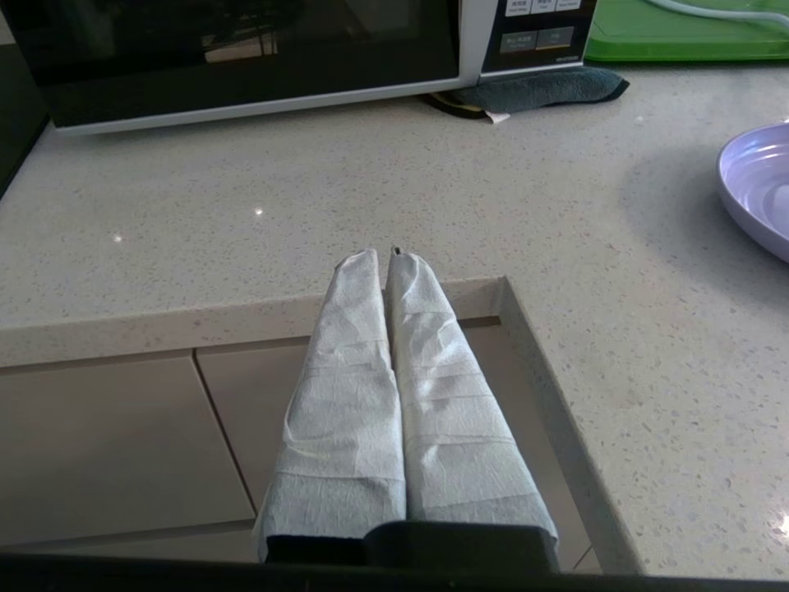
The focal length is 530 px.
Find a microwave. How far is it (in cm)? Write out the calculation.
Pixel: (140, 62)
Opposite edges: (29, 67), (571, 67)
Span in pixels = 571 - 29 = 542 px
Actual span ~ 45.9 cm
Distance = focal length * actual span / span in pixels = 530 * 45.9 / 542 = 44.9 cm
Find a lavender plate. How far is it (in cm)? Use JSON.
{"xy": [786, 163], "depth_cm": 40.5}
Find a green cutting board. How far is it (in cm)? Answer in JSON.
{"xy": [640, 34], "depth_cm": 54.8}
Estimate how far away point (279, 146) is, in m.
0.473
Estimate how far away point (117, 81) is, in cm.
43.2
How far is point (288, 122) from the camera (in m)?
0.499
